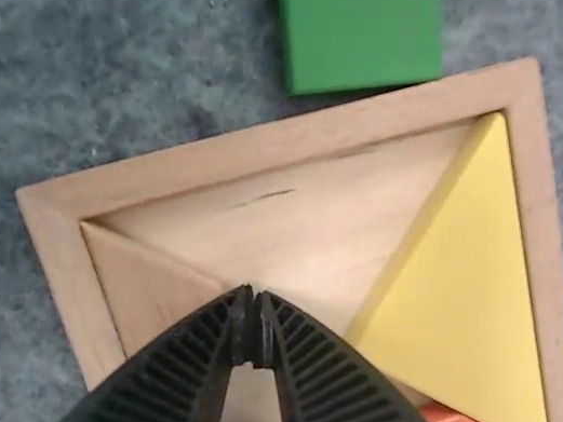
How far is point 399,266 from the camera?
12.2 cm

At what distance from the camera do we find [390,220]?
123 millimetres

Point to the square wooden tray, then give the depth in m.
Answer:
(268, 145), 0.114 m

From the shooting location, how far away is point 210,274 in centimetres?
11.8

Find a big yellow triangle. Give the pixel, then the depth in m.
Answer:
[461,312], 0.124 m

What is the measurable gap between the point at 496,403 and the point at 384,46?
9.7 cm

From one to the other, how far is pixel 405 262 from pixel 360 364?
34 mm

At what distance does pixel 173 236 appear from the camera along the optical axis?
4.53 inches

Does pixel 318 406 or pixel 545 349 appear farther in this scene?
pixel 545 349

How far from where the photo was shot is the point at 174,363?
0.095 m

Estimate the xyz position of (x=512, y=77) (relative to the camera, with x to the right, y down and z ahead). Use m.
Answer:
(0.057, -0.033, 0.120)

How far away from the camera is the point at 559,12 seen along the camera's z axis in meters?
0.124

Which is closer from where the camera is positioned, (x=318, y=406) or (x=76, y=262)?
(x=318, y=406)

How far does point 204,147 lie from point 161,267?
3.0 centimetres

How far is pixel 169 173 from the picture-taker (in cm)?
11.0

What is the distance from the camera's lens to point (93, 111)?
110 millimetres

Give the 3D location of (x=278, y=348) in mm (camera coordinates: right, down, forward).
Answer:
(-1, 29, 102)

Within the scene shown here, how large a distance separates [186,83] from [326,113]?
33 mm
